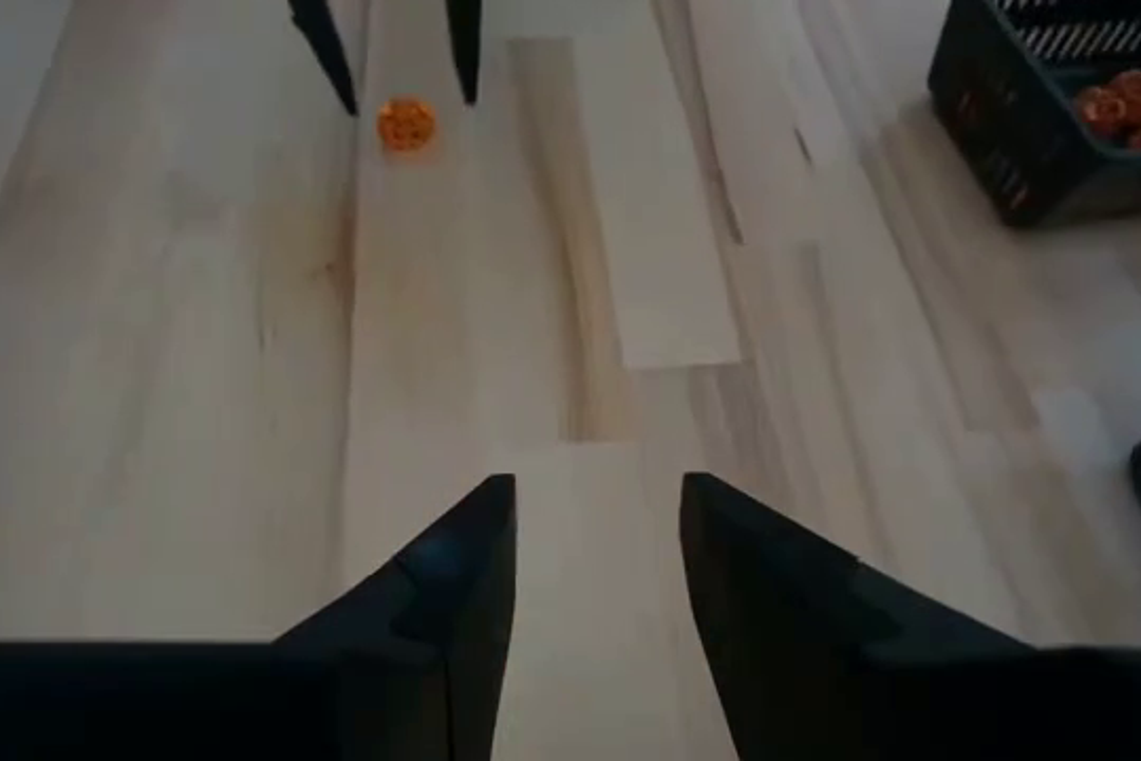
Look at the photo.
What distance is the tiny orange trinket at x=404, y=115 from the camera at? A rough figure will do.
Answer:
The tiny orange trinket at x=404, y=115 appears at a camera distance of 281 mm.
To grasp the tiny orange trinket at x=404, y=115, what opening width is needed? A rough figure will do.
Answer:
The tiny orange trinket at x=404, y=115 is roughly 22 mm across.
